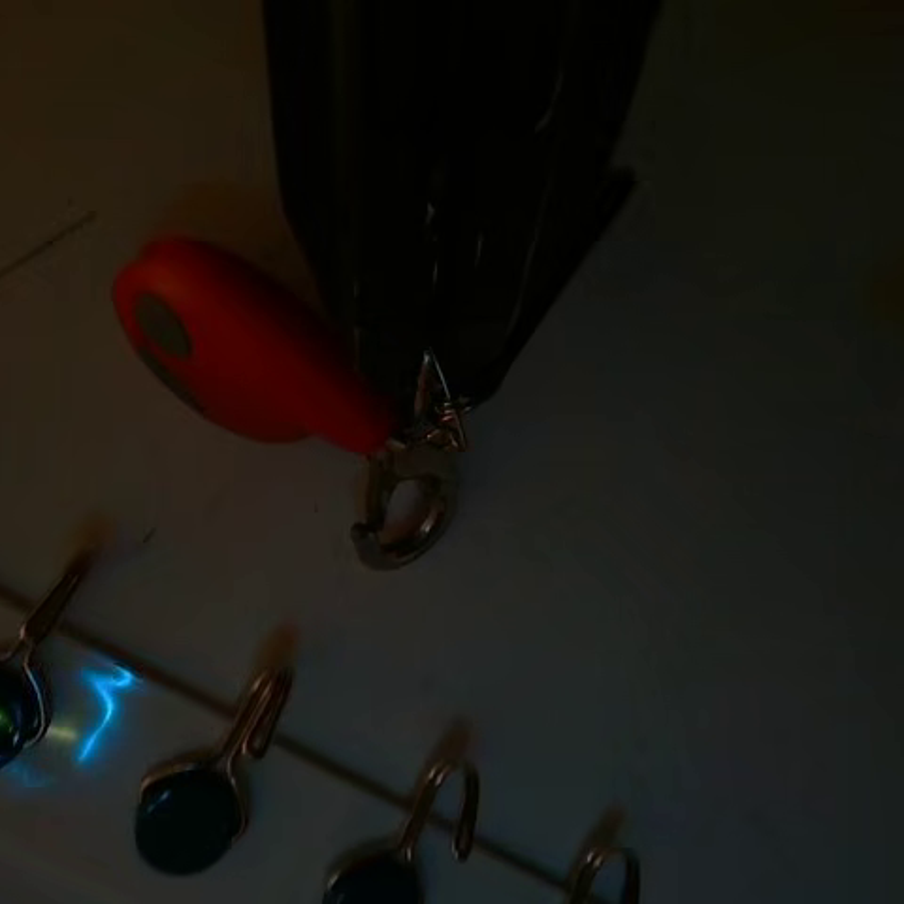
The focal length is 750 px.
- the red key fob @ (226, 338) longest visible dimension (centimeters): 4
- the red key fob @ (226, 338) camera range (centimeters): 10
